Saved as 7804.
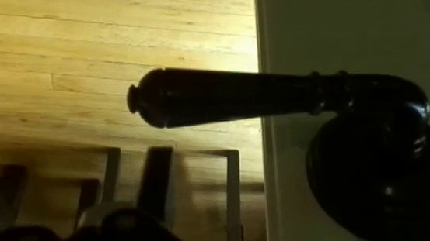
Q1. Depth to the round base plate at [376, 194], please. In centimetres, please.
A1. About 25 centimeters.

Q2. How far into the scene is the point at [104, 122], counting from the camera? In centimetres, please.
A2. About 179 centimeters.

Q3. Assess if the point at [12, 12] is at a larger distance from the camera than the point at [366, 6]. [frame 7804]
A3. Yep.

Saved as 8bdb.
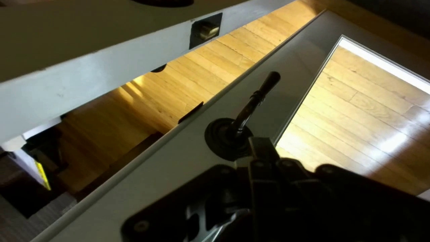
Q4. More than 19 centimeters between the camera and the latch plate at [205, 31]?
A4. Yep.

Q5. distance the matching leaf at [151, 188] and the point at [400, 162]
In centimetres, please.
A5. About 139 centimeters.

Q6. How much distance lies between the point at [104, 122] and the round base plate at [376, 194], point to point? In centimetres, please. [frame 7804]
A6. About 159 centimeters.

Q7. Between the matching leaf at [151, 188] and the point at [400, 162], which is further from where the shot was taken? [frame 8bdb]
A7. The point at [400, 162].

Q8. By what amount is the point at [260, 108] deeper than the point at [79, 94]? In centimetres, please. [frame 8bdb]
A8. About 22 centimeters.

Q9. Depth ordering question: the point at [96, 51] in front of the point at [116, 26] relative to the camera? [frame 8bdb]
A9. Yep.

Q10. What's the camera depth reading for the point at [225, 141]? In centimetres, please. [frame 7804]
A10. About 186 centimeters.

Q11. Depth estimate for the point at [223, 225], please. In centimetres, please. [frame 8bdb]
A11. About 12 centimeters.

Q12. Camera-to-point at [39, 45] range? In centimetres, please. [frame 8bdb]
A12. About 15 centimeters.

